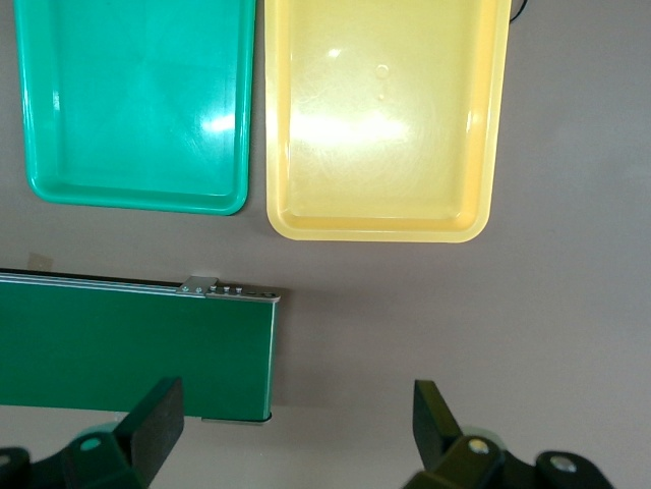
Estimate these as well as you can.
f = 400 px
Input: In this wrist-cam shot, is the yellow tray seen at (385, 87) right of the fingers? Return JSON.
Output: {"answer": true}
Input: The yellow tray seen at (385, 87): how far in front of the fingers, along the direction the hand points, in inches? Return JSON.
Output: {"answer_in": 12.8}
